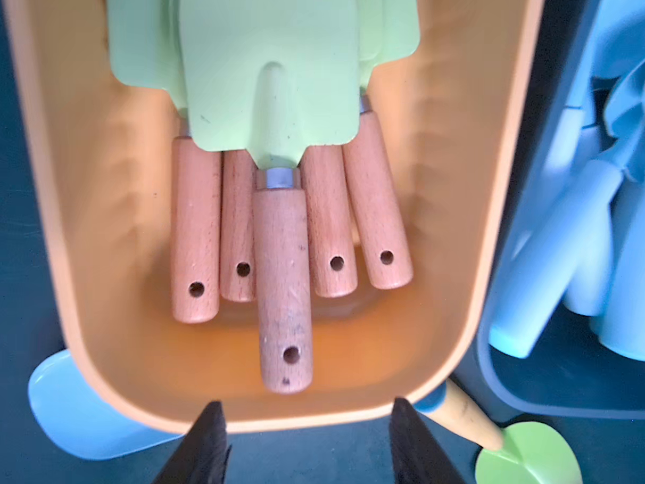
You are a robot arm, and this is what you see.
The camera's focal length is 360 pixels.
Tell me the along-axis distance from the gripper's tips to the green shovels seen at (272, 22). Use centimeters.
Approx. 9.2 centimeters.
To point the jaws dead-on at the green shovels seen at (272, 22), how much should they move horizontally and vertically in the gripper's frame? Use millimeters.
Move the gripper 14 millimeters to the left and 81 millimeters up.
